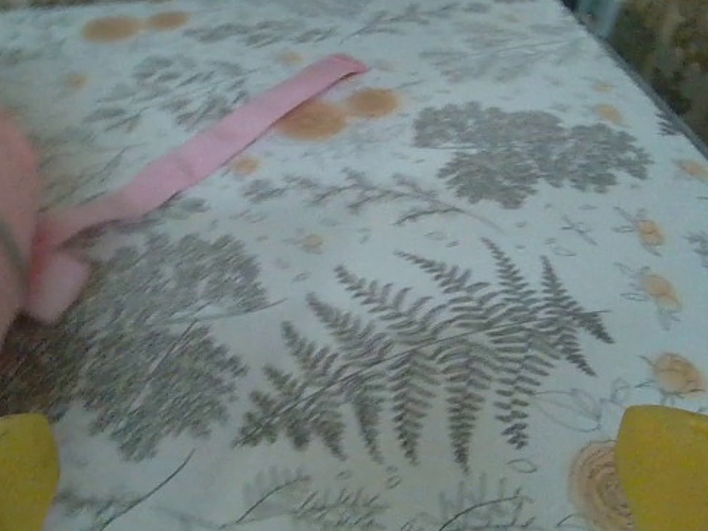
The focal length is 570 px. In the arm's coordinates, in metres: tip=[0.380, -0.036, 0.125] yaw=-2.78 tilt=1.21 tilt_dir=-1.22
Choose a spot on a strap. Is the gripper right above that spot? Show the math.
Strap: at (57, 274)
Going straight down, the gripper lands: below the image
Offset right in the image: about -0.112 m
Offset up in the image: about 0.109 m
Image right, in the arm's axes = (cos(yaw), sin(yaw)) = (cos(-2.78), sin(-2.78)) = (-0.935, -0.354)
Image up, in the arm's axes = (-sin(yaw), cos(yaw)) = (0.354, -0.935)
Move = offset right * image right + offset up * image up = -0.112 * (-0.935, -0.354) + 0.109 * (0.354, -0.935) = (0.143, -0.062) m
New position = tip + move = (0.380, -0.036) + (0.143, -0.062) = (0.523, -0.098) m
Length of the move = sqrt(0.143^2 + (-0.062)^2) = 0.156 m
Lined up (within 0.02 m)? 0.156 >= 0.02, so no
